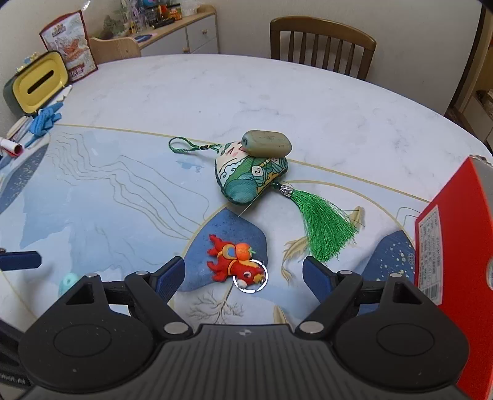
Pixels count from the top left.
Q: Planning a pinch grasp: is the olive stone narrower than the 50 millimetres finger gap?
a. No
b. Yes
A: b
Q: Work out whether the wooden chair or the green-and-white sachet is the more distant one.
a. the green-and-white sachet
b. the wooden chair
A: b
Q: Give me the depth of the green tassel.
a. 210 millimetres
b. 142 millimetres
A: a
